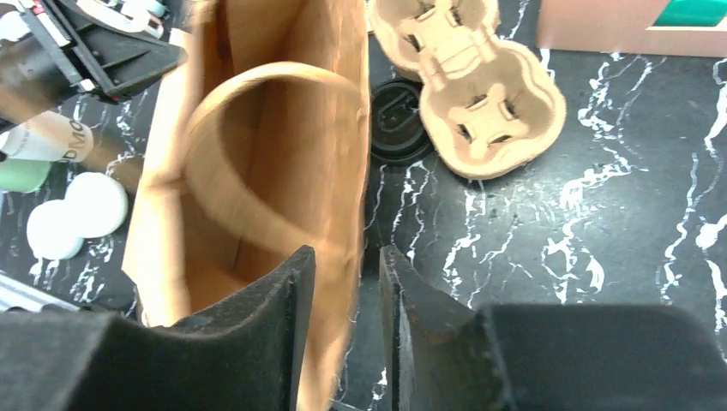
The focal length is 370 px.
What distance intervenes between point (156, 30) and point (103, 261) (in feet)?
1.13

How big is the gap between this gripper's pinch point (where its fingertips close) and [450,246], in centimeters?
24.8

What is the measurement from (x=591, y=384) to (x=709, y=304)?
388mm

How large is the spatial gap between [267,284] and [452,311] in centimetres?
4.9

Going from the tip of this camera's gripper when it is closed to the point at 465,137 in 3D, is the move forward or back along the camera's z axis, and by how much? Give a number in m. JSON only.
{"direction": "forward", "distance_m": 0.200}

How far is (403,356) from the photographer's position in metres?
0.10

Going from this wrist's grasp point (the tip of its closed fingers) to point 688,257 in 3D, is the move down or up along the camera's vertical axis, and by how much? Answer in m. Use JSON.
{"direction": "down", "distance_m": 0.023}

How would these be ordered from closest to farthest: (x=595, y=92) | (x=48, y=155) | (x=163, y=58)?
(x=595, y=92) → (x=163, y=58) → (x=48, y=155)

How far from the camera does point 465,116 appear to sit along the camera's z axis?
1.169 feet

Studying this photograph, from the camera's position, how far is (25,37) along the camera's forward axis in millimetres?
334

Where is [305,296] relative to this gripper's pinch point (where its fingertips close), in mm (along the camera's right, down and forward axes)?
(-13, 14, -14)

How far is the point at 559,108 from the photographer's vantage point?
0.29m

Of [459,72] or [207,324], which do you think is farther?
[459,72]

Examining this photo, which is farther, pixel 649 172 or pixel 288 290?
pixel 649 172

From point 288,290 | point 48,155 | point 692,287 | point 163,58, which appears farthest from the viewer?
point 48,155

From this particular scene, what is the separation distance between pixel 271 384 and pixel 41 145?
60.1cm

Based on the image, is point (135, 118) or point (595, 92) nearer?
point (595, 92)

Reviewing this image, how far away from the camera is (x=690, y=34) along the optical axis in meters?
0.29

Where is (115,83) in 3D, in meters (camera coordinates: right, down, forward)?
(-0.244, -0.123, 0.360)

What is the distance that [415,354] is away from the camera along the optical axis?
7.6 centimetres

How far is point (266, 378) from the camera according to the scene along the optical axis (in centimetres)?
8.5

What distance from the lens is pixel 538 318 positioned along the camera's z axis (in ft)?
0.11

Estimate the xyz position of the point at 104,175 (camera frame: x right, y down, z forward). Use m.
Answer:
(-0.369, -0.049, 0.522)

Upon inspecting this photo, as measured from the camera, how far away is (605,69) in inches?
13.38

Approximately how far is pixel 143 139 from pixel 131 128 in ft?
0.10

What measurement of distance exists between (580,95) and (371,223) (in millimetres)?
238

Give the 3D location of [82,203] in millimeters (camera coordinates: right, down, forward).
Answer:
(-396, -8, 517)
